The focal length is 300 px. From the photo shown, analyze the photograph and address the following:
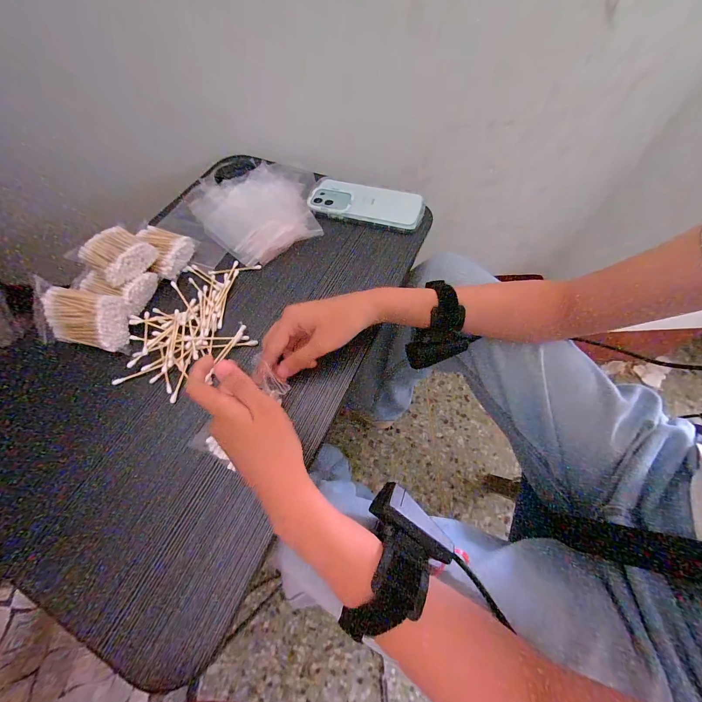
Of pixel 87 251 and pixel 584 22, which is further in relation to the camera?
pixel 584 22

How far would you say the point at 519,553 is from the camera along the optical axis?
0.300 m

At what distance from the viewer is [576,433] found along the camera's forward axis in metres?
0.346

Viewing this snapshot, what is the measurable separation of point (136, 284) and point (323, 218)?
0.824 ft

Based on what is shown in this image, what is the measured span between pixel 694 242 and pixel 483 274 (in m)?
0.190

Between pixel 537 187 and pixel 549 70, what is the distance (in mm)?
206

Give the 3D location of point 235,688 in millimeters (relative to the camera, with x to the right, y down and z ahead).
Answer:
(-217, 633, 555)

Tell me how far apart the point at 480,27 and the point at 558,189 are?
1.184 feet

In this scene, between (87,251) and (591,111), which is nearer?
(87,251)

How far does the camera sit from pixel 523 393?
0.369 metres

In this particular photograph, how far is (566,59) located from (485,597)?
673 millimetres

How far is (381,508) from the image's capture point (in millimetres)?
255

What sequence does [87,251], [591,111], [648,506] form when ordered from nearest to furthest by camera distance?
[648,506]
[87,251]
[591,111]

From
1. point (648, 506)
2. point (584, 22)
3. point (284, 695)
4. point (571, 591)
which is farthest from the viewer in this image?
point (284, 695)

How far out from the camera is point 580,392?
351mm

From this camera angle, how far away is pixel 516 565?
29.3cm

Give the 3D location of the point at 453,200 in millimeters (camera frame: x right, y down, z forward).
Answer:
(221, -323, 636)

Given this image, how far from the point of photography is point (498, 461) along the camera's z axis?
0.727m

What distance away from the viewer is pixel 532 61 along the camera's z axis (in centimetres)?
41.9

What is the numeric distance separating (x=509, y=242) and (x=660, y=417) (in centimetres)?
50.2

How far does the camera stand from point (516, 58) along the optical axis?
40.8 cm

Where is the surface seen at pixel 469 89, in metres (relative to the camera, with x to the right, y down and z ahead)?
(0.176, -0.389, 0.440)

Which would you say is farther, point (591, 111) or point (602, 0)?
point (591, 111)
